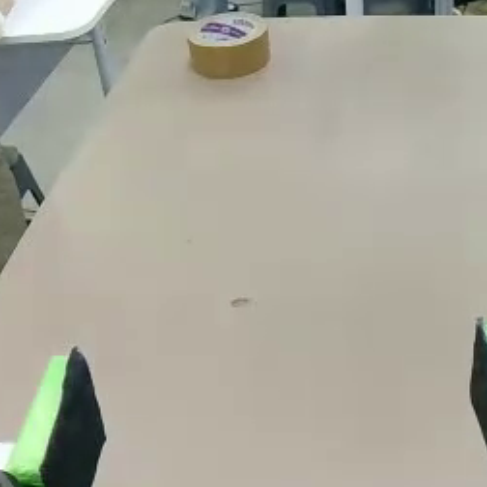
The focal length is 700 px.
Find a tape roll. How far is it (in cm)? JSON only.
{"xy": [229, 43], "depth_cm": 91.4}
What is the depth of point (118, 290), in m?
0.627
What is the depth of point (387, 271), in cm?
60.4
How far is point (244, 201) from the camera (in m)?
0.714
